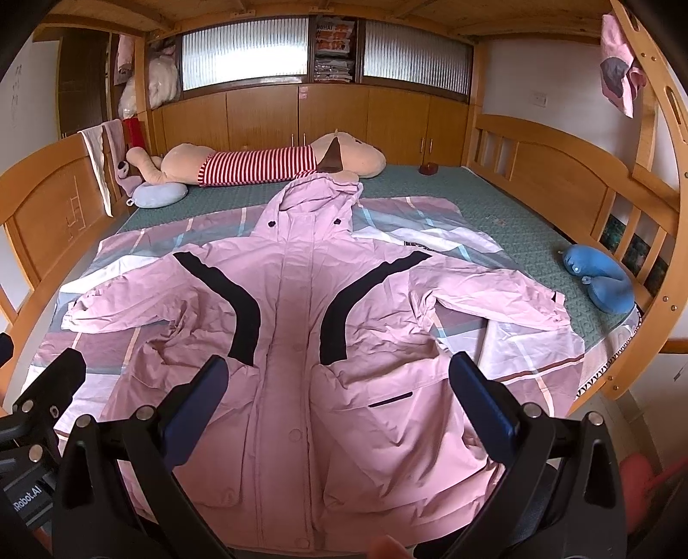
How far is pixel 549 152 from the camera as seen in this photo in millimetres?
892

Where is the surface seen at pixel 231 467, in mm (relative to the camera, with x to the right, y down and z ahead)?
(-159, 269, 293)

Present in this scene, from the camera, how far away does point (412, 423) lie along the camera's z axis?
0.328 m

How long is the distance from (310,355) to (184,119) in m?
1.520

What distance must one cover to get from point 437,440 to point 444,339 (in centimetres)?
27.4

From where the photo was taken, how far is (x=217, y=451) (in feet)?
1.004

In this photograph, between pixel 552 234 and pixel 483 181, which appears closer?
pixel 552 234

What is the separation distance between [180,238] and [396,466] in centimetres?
89.9

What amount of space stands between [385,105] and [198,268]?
1410 millimetres

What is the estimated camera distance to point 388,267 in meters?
0.665

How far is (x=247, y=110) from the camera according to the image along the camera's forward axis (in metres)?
1.199

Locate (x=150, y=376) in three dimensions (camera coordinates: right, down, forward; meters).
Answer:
(-0.329, 0.161, 0.352)

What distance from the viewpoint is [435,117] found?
1.398 m

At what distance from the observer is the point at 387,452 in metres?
0.290

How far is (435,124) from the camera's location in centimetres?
143.2

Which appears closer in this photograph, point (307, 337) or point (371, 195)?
point (307, 337)

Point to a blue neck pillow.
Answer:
(602, 284)

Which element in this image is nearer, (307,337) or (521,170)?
(307,337)
